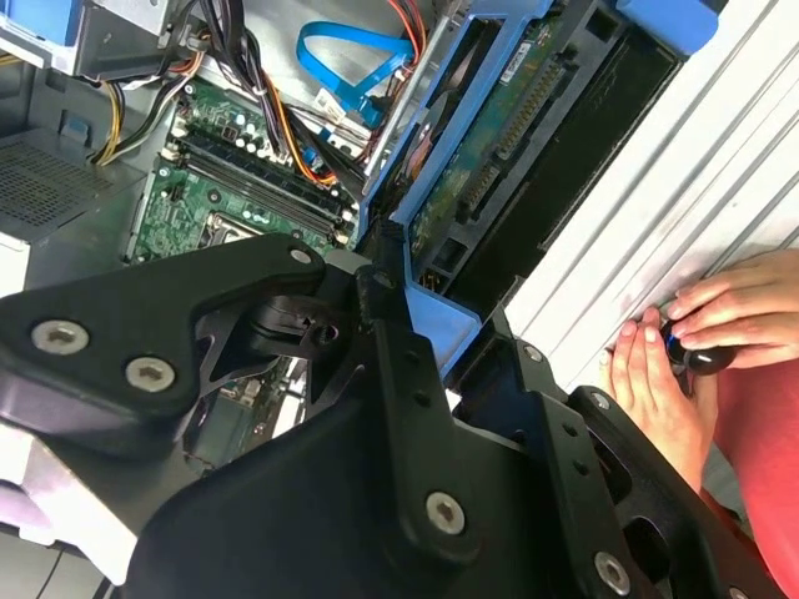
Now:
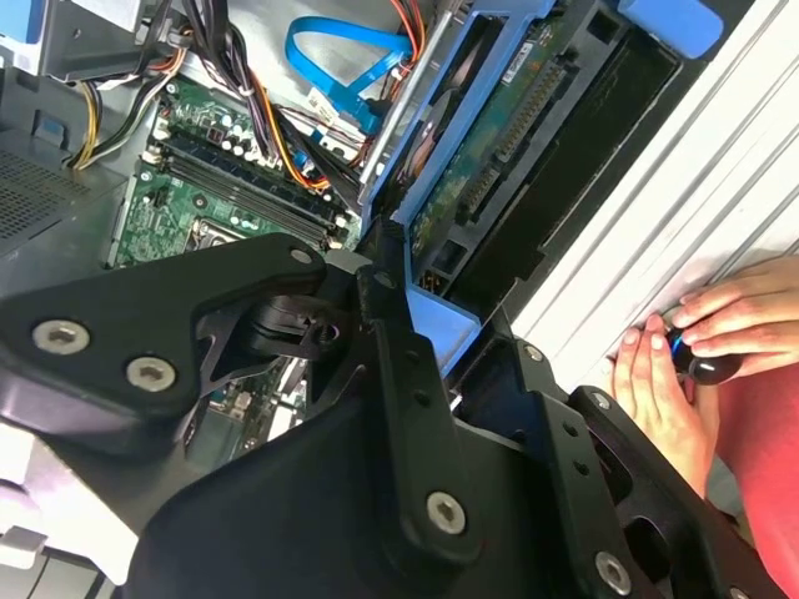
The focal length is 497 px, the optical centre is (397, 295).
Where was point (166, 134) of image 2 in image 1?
[184, 132]
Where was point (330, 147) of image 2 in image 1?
[337, 145]
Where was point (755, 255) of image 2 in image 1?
[750, 249]
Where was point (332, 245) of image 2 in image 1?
[339, 238]
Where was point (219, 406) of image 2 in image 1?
[229, 393]
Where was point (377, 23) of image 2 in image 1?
[382, 28]
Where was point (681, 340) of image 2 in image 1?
[672, 332]
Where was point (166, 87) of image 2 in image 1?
[184, 88]
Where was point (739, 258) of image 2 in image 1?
[734, 252]
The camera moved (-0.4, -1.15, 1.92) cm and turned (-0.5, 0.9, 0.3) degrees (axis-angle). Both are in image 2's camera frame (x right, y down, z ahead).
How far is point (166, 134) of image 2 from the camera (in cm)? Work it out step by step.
In image 1: (184, 132)
Lens distortion: small
Corrected for the turn = (184, 132) rotated by (0.5, -0.9, -0.3) degrees = (173, 127)
Parallax in x = 173 - 166 = 7 px, too small to triangulate
Depth by eye ≈ 35.8 cm
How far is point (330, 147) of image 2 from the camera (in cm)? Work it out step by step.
In image 1: (337, 145)
Lens distortion: small
Corrected for the turn = (337, 145) rotated by (0.5, -0.9, -0.3) degrees = (328, 140)
Parallax in y = 140 - 147 = -7 px, too small to triangulate
Depth by eye ≈ 33.4 cm
